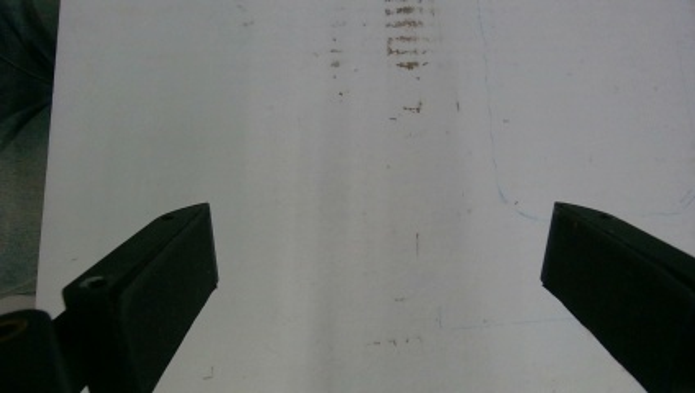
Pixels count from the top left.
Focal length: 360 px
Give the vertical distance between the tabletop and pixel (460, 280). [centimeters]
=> Roughly 0.0 centimeters
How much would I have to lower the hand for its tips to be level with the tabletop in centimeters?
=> Roughly 13.2 centimeters
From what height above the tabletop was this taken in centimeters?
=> Roughly 24.2 centimeters
